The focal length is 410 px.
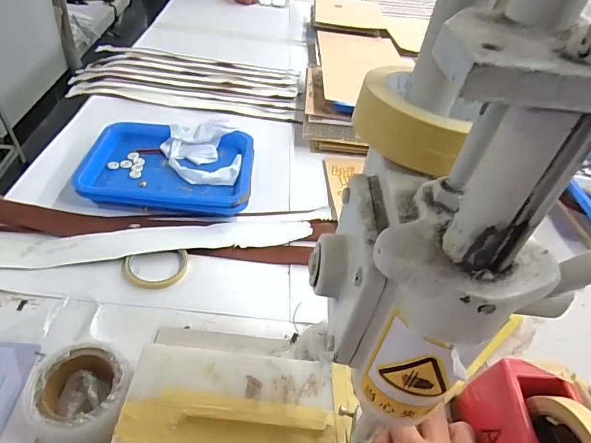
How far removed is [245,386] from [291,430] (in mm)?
63

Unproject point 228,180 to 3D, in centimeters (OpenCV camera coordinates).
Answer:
(-11.6, -7.0, 70.8)

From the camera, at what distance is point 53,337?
47.6cm

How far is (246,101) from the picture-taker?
37.54 inches

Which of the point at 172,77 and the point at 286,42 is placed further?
the point at 286,42

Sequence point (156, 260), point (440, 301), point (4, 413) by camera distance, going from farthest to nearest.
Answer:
1. point (156, 260)
2. point (4, 413)
3. point (440, 301)

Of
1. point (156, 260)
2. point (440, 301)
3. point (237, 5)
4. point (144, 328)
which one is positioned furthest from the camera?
point (237, 5)

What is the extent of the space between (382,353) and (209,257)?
15.99 inches

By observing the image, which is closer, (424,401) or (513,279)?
(513,279)

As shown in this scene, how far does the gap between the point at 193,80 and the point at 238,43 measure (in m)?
0.325

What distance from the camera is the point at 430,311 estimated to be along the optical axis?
0.206m

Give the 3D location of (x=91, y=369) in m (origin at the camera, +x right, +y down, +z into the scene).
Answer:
(-0.222, 0.161, 0.435)

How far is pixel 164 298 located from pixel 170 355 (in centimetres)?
14.0

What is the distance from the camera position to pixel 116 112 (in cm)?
85.6

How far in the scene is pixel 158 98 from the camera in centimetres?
92.4

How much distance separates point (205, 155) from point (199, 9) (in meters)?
0.903

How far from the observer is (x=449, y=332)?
208mm

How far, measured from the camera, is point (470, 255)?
194mm

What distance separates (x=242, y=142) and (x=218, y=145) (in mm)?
47

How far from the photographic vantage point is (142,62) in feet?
3.395

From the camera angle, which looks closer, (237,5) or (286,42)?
(286,42)

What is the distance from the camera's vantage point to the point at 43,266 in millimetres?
552

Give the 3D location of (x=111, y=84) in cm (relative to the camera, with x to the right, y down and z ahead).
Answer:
(-43.5, -32.3, 94.8)
